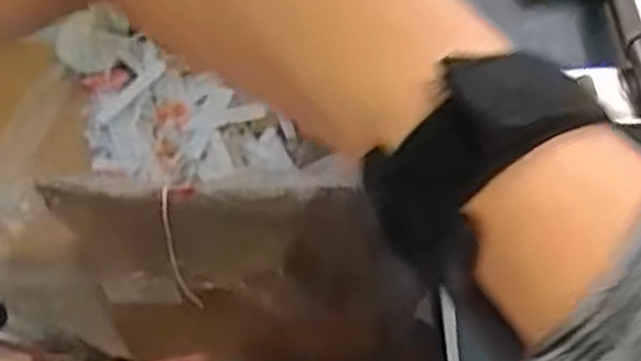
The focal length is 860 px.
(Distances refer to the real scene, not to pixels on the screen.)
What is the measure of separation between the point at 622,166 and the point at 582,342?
4.1 cm

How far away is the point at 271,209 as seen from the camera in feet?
2.71

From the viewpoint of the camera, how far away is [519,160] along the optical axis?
178mm

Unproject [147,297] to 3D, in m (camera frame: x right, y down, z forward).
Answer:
(-0.201, 0.136, 1.034)

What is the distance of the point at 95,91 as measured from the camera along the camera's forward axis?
1073 mm

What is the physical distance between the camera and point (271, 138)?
3.519 ft

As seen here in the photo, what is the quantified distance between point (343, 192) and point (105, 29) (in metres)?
0.40

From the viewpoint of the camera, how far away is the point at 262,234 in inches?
33.38

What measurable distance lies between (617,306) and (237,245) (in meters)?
0.71

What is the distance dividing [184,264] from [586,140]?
2.397 feet

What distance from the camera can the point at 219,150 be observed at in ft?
3.44

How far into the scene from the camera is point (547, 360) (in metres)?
0.17

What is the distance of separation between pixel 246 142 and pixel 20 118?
0.27 m

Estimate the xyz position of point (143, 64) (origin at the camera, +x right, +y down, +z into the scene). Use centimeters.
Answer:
(-21.6, -14.4, 107.2)

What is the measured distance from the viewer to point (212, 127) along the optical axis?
1.07 meters

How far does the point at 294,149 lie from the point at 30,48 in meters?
0.34

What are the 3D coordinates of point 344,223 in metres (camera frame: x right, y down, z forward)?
(0.023, 0.040, 0.813)

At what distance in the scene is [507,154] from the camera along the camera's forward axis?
17.8 centimetres
